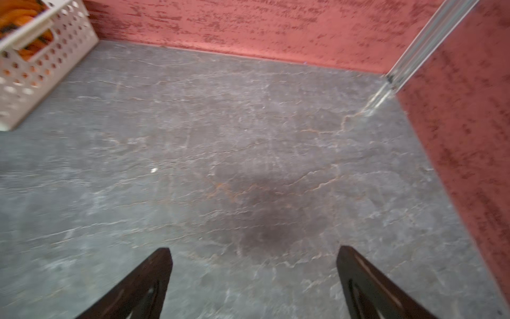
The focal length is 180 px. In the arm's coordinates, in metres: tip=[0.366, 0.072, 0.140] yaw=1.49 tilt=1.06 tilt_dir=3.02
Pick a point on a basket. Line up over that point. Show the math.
Basket: pixel (41, 63)
Where the gripper would land: (242, 274)
Error right in the image ~ -0.325 m
Error up in the image ~ 0.253 m
Image right, in the arm's axes = (cos(yaw), sin(yaw)) = (cos(1.49), sin(1.49)) = (0.081, 0.997)
Image up, in the arm's axes = (-sin(yaw), cos(yaw)) = (-0.997, 0.081)
Move = error right * image right + error up * image up = -0.325 * (0.081, 0.997) + 0.253 * (-0.997, 0.081) = (-0.279, -0.304) m
Target = tip + move = (0.366, 0.072) + (-0.279, -0.304) = (0.087, -0.232) m
Distance to move = sqrt((-0.279)**2 + (-0.304)**2) = 0.413 m
Lined up to begin with (within 0.02 m)? 0.413 >= 0.02, so no
